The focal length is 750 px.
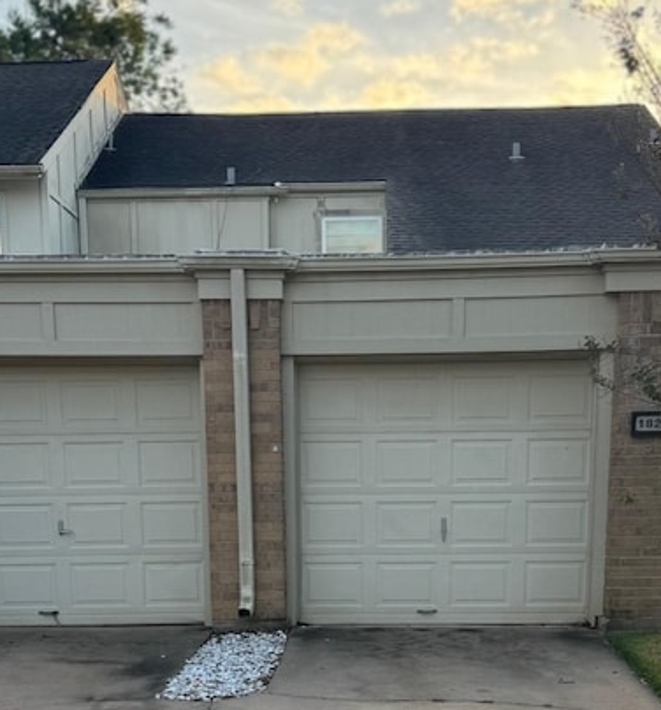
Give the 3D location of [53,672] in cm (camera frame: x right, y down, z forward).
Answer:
(-207, 236, 563)

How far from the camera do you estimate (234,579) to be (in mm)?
6514

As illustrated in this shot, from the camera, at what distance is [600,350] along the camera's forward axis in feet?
20.5

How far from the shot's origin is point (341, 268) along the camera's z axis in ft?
20.8

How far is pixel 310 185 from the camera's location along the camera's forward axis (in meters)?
13.0

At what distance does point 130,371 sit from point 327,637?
282cm

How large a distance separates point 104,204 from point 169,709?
10.0 meters

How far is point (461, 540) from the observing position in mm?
6708

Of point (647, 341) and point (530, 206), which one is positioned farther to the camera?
point (530, 206)

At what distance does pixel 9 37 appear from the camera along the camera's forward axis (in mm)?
24191

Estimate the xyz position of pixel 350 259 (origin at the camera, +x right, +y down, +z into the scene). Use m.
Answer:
(0.17, -0.80, 6.29)

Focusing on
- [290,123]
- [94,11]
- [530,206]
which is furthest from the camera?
[94,11]

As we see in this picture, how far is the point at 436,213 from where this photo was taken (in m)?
12.2

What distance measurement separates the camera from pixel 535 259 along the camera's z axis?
6277 millimetres

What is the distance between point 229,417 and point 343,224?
731cm

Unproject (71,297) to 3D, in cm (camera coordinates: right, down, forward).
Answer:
(-221, -49, 633)

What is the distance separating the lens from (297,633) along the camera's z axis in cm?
650

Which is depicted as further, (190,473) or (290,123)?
(290,123)

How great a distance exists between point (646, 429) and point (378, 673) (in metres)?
2.91

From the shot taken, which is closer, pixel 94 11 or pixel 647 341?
pixel 647 341

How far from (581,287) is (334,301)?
2.04m

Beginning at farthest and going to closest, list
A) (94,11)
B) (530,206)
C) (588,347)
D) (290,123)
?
1. (94,11)
2. (290,123)
3. (530,206)
4. (588,347)

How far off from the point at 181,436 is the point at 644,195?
9.38 meters
